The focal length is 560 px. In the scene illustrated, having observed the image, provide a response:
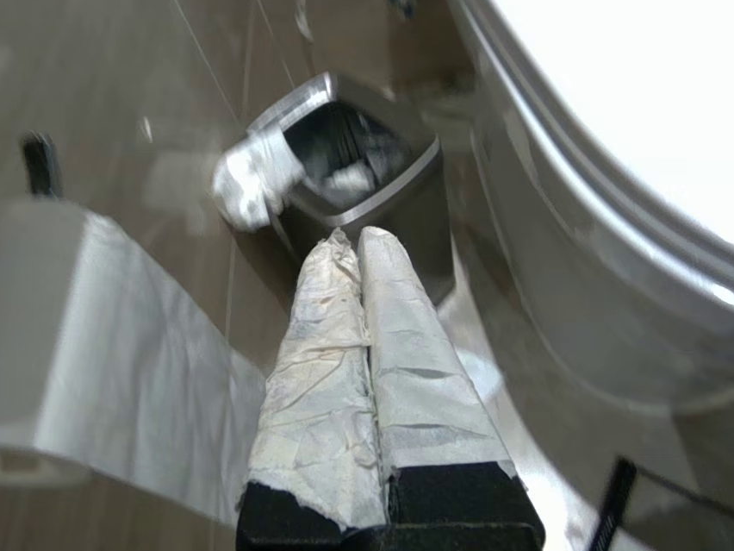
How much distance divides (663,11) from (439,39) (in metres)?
0.642

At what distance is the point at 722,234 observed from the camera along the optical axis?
0.337 meters

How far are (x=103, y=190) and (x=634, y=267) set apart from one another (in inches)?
14.48

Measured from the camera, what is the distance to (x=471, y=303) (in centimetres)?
85.7

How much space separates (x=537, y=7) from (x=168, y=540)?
494mm

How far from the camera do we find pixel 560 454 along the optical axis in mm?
709

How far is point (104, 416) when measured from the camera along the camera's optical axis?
7.59 inches

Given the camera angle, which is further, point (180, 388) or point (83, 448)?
point (180, 388)

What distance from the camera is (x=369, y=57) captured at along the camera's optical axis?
103.9 cm

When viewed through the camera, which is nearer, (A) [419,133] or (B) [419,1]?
(A) [419,133]

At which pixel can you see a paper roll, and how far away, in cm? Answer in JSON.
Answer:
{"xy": [34, 342], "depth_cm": 17.8}

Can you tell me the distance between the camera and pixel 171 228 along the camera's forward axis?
0.475m

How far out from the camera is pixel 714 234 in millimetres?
339

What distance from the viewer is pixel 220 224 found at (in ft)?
1.974

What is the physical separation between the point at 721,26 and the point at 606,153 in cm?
13.0

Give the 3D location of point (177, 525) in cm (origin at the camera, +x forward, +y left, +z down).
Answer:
(41.2, 14.4, 19.1)

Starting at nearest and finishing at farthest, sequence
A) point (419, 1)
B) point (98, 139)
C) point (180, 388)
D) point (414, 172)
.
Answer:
point (180, 388)
point (98, 139)
point (414, 172)
point (419, 1)

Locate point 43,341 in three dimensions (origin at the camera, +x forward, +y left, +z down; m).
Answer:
(0.179, 0.110, 0.023)
